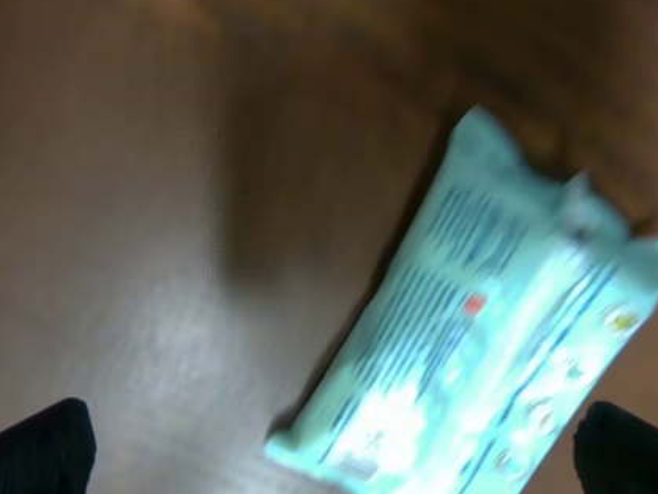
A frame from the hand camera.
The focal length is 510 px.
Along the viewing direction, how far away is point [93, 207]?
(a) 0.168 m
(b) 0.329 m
(a)
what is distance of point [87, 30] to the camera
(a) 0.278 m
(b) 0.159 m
(b)
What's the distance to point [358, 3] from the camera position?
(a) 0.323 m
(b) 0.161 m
(b)
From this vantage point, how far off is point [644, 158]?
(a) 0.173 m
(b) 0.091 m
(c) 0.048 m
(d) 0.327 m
(a)
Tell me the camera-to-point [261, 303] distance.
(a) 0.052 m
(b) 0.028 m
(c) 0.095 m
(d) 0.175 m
(d)
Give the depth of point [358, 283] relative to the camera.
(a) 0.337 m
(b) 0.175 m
(b)
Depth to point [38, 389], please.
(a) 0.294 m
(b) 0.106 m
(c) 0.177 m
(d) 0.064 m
(c)
